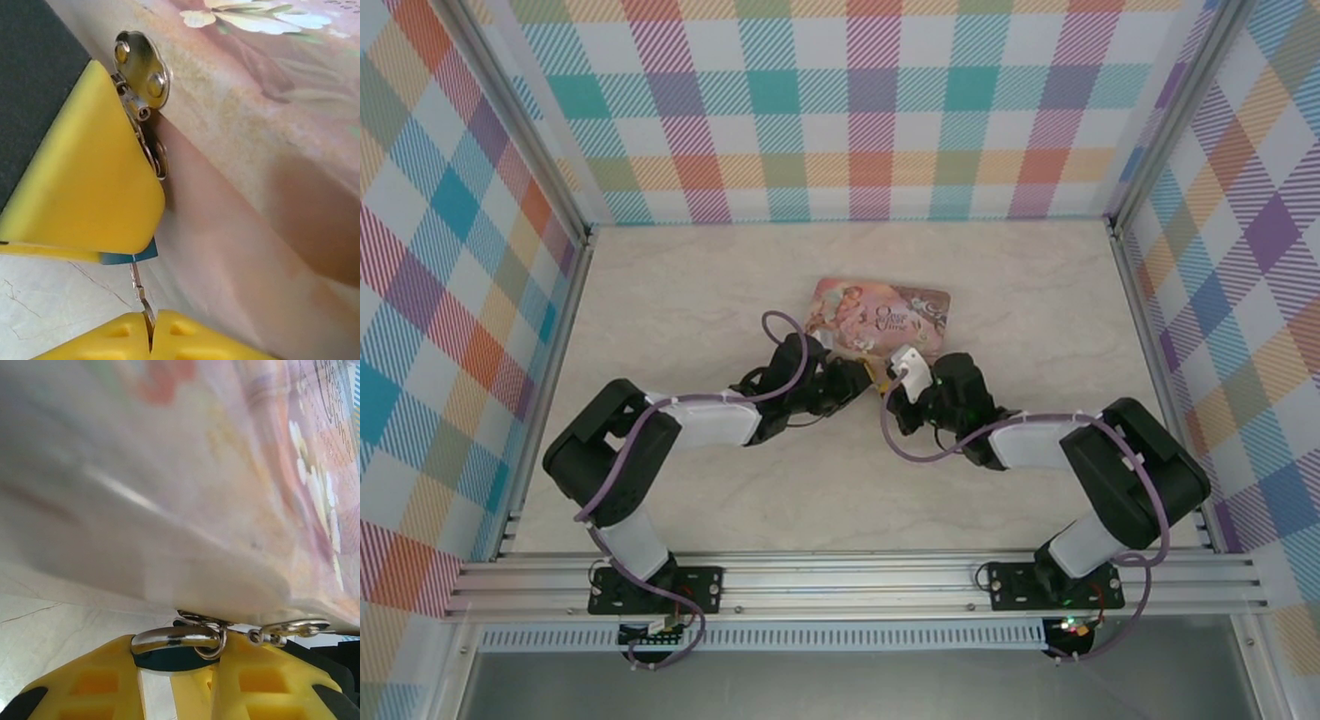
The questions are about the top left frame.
the spot at pixel [152, 62] observed depth - 7 centimeters
greater camera distance (the spot at pixel [89, 169], the spot at pixel [169, 189]) - the spot at pixel [169, 189]
the padlock at pixel [135, 251] camera range - 8 centimeters
the spot at pixel [67, 84] depth value - 6 centimeters
distance from the padlock at pixel [135, 251] to the spot at pixel [79, 235] - 2 centimeters
distance camera to the spot at pixel [79, 235] - 6 centimeters
the spot at pixel [195, 35] camera depth - 7 centimeters
the spot at pixel [150, 94] z distance from camera - 8 centimeters
